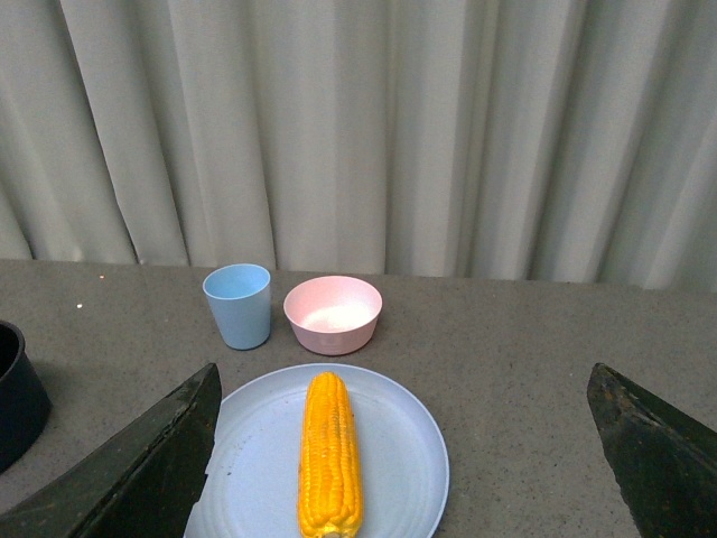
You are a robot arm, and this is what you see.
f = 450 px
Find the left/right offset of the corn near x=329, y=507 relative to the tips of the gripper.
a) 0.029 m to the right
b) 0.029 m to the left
b) 0.029 m to the left
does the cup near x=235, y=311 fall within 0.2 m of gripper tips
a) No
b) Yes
a) No
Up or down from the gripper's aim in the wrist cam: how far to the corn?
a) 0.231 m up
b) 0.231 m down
b) 0.231 m down
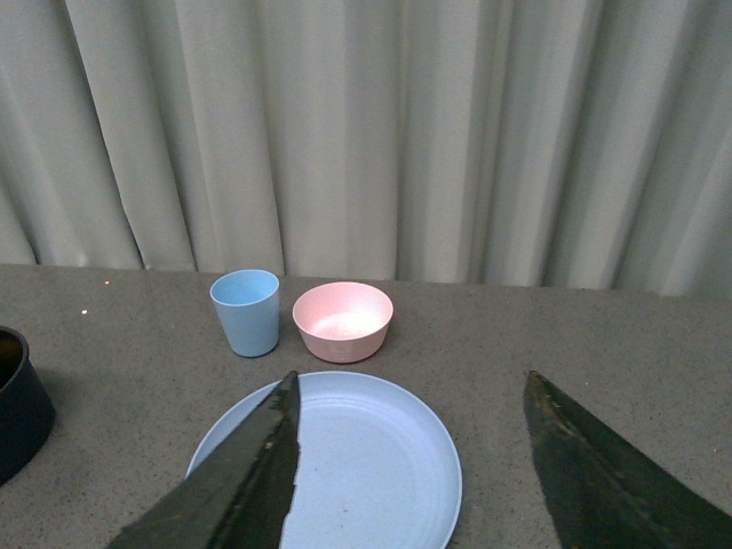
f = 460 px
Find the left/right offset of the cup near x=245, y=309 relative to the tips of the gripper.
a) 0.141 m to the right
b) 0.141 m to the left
b) 0.141 m to the left
